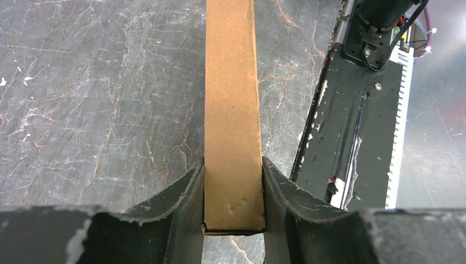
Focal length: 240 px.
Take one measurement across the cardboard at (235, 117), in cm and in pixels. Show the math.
Real span ≈ 3.1 cm
Opposite edges: (205, 117), (258, 117)
Apparent span = 258 − 205 = 53 px
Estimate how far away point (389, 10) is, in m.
0.342
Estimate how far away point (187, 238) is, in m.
0.082
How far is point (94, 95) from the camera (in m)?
0.282
